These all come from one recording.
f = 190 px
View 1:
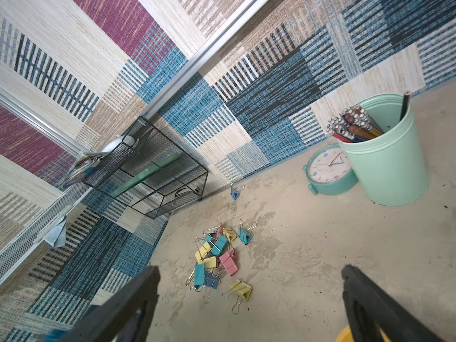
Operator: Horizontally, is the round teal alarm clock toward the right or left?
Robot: right
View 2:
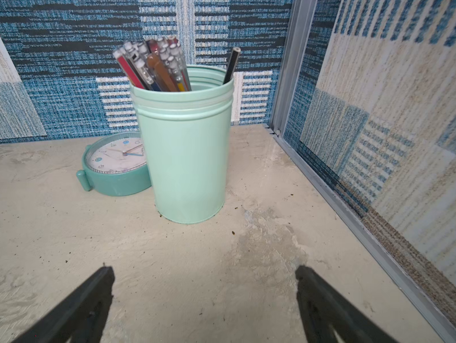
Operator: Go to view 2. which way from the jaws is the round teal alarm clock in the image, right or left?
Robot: left
